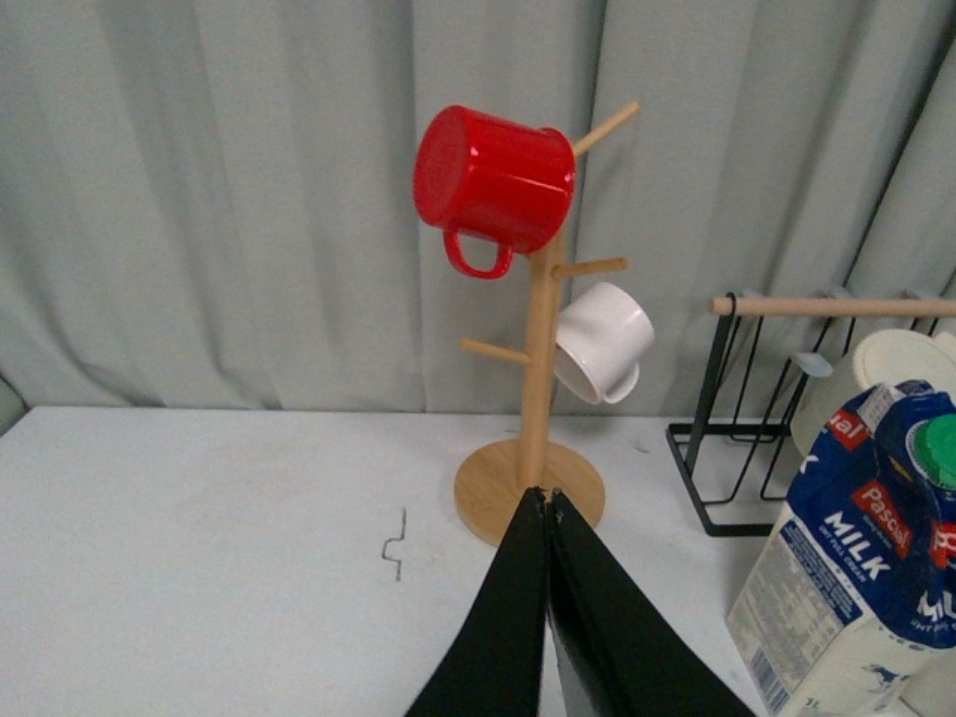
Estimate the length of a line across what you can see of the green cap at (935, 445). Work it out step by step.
Real size ≈ 2.7 cm
Opposite edges: (935, 418), (935, 480)
Size in pixels = 480 - 418 = 62 px
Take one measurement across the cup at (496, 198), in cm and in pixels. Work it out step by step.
Real size ≈ 9.0 cm
Opposite edges: (414, 178), (565, 215)
Size in pixels = √((565 - 414)² + (215 - 178)²) = 155 px
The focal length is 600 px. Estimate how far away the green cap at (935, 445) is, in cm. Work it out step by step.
Distance from the camera = focal length · real size / size in pixels = 600 · 2.7 / 62 = 26.1 cm
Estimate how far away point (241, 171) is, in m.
0.436
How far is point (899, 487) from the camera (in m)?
0.292
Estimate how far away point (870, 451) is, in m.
0.318
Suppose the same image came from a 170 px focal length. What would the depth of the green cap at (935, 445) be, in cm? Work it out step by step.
Distance from the camera = focal length · real size / size in pixels = 170 · 2.7 / 62 = 7.4 cm
